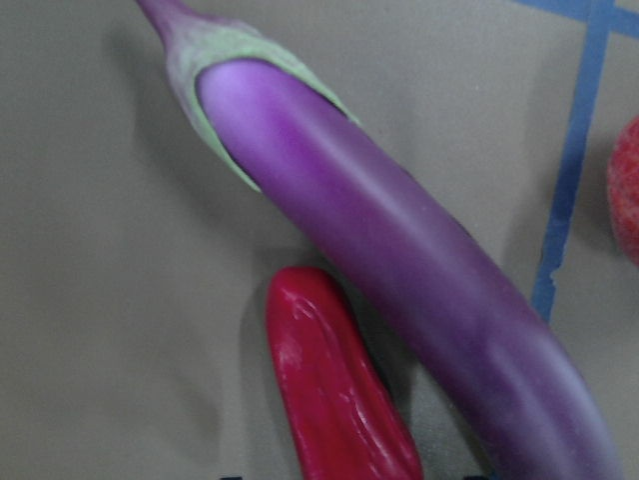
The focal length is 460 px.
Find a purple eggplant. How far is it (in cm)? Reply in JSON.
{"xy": [283, 130], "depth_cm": 13.0}
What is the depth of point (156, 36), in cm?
15.6
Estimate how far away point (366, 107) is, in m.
0.168
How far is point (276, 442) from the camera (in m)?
0.171
